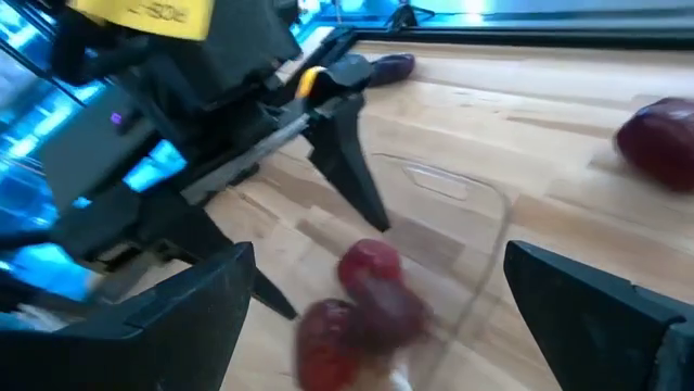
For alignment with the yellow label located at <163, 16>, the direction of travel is left.
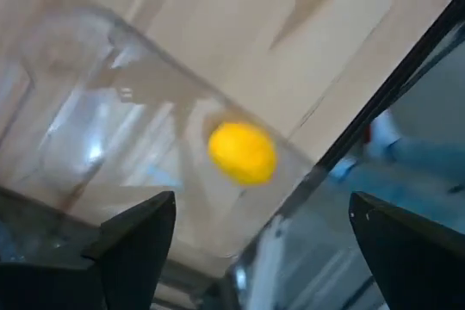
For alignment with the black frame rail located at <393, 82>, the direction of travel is right.
